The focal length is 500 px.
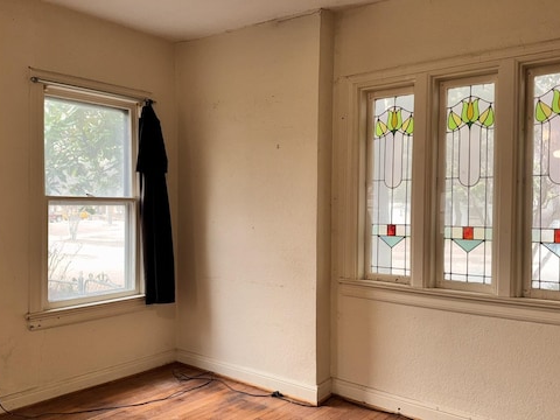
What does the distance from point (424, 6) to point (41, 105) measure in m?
2.37

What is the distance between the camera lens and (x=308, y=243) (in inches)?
127

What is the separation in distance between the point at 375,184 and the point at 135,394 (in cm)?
207

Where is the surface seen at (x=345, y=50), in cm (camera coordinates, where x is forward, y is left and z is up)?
(322, -42, 102)

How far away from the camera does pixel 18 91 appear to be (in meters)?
2.94

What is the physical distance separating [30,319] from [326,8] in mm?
2651

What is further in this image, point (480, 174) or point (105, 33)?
point (105, 33)

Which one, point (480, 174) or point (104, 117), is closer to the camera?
point (480, 174)

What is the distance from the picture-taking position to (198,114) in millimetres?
3780

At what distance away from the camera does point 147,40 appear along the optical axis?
3.68 metres

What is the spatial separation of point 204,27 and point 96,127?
1.04 m

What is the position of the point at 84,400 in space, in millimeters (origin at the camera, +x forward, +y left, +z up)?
(3132, 1237, -1208)

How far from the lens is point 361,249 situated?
3224mm

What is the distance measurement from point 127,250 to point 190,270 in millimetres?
507

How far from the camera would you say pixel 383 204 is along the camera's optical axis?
318cm

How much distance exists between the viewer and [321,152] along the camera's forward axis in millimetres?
3205

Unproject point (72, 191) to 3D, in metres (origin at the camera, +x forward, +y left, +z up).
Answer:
(3.26, 1.37, 0.12)

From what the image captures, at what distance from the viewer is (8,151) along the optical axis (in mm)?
2904

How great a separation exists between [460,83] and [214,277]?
2.13m

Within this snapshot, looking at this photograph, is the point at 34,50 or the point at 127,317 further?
the point at 127,317

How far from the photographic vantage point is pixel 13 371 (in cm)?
295
